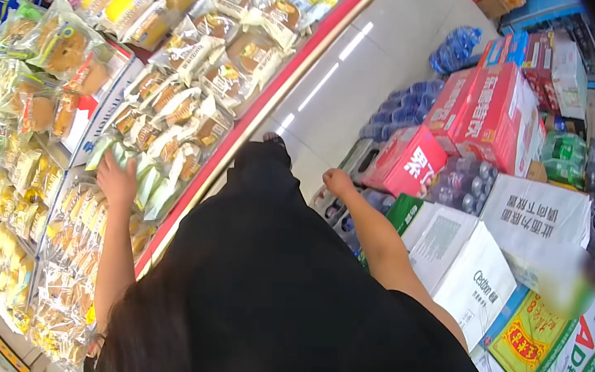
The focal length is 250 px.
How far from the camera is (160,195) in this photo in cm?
47.5

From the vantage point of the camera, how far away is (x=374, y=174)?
88.1 cm

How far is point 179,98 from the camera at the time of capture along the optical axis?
0.459 meters

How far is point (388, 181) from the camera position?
79.3 cm

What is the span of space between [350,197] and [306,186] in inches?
33.40

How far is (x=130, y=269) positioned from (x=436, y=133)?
98.9cm

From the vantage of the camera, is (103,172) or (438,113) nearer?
(103,172)

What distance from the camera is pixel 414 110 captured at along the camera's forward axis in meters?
1.027

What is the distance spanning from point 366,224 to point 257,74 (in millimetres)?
375

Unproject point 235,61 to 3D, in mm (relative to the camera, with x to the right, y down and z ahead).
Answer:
(-128, -285, 514)

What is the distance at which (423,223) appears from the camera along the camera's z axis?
0.556m

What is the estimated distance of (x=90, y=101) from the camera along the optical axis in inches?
16.32

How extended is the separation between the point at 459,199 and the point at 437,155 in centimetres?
20.6

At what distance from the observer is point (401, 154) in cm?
80.9

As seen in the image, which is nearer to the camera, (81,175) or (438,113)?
(81,175)

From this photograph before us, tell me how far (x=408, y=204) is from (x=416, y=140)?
26.5 cm

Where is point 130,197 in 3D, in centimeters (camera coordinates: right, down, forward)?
(-32.3, 1.9, 41.6)

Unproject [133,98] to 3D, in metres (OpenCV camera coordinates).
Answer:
(-0.349, -0.204, 0.446)

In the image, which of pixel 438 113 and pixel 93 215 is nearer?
pixel 93 215

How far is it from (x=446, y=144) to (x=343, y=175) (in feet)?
1.529

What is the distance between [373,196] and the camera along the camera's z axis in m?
0.854
